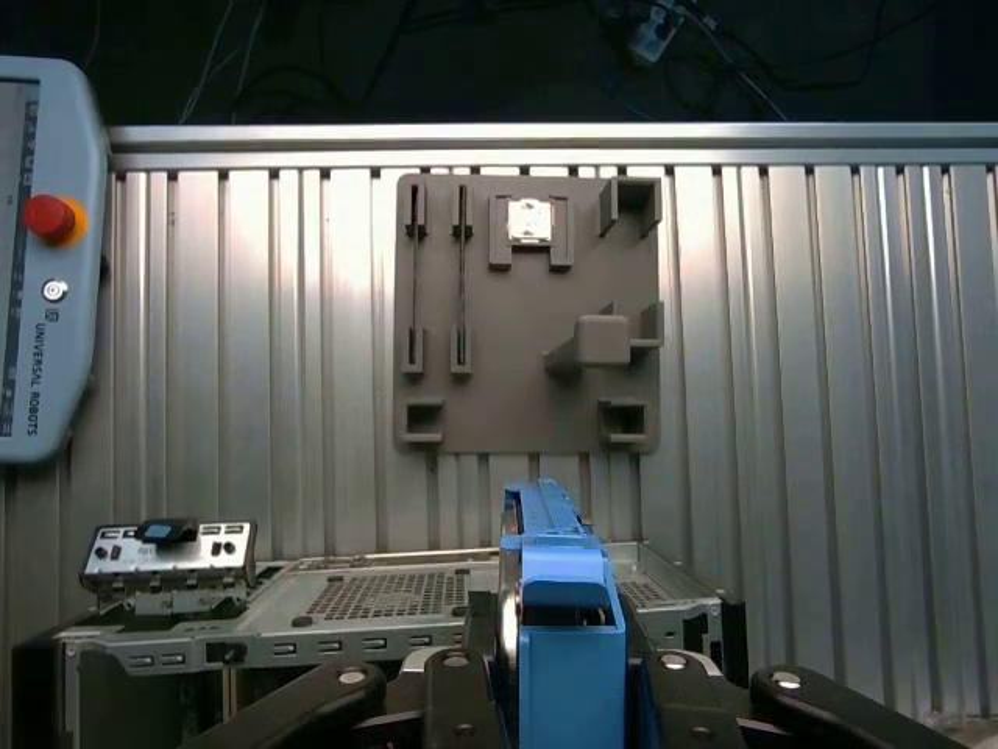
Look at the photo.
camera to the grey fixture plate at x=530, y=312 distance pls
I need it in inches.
19.0 in
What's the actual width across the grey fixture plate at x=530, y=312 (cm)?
20.1 cm
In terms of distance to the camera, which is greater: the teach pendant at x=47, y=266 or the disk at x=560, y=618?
the teach pendant
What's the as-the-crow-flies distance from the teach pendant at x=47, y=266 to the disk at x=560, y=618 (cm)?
48.3 cm
